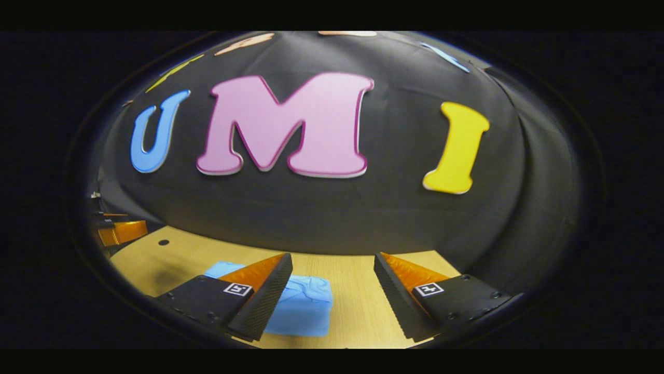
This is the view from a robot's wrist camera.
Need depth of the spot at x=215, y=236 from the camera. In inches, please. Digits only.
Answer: 16.5
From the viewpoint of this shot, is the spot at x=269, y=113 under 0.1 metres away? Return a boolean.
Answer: false
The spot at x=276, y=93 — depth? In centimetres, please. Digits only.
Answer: 22.0
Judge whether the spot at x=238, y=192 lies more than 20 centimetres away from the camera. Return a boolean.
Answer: true
